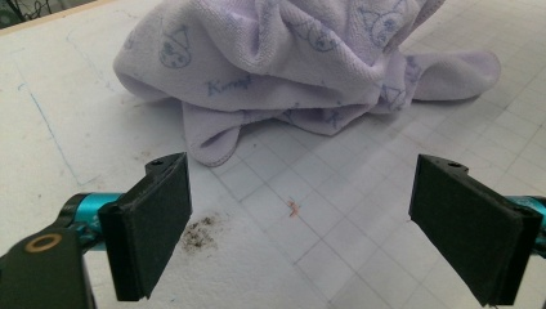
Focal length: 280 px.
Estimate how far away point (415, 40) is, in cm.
27.8
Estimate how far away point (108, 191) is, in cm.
17.2
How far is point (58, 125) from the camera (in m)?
0.21
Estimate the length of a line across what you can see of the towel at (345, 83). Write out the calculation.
Real span: about 28.6 cm
Edges: (121, 83), (495, 83)
Apparent span = 495 - 121 = 374 px
